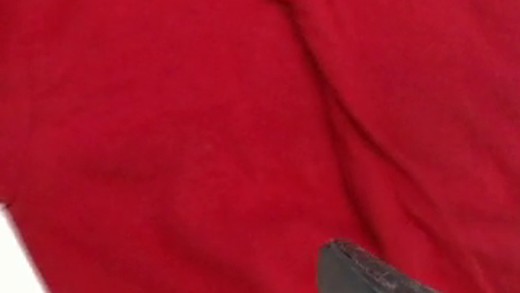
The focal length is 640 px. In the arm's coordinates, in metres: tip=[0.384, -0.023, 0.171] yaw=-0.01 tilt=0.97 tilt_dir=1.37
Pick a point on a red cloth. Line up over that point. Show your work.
Red cloth: pixel (203, 23)
Where the gripper would land: (69, 232)
Offset right in the image ≈ 0.065 m
Offset up in the image ≈ 0.102 m
Image right, in the arm's axes = (cos(yaw), sin(yaw)) = (cos(-0.01), sin(-0.01)) = (1.000, -0.010)
Image up, in the arm's axes = (-sin(yaw), cos(yaw)) = (0.010, 1.000)
Move = offset right × image right + offset up × image up = 0.065 × (1.000, -0.010) + 0.102 × (0.010, 1.000) = (0.066, 0.101) m
Goal = tip + move = (0.384, -0.023) + (0.066, 0.101) = (0.450, 0.078) m
Distance to move = √(0.066² + 0.101²) = 0.121 m
Lined up before moving (within 0.02 m)? 0.121 ≥ 0.02, so no
